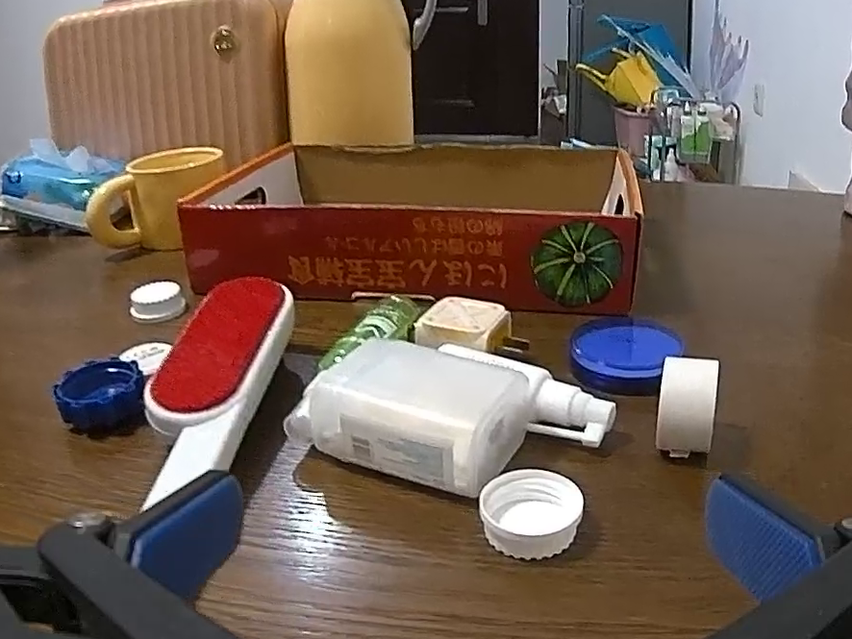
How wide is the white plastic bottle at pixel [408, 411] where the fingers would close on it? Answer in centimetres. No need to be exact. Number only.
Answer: 6
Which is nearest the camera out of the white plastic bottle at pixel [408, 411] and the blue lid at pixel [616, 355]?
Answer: white plastic bottle
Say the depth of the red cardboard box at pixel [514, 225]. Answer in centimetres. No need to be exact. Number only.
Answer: 46
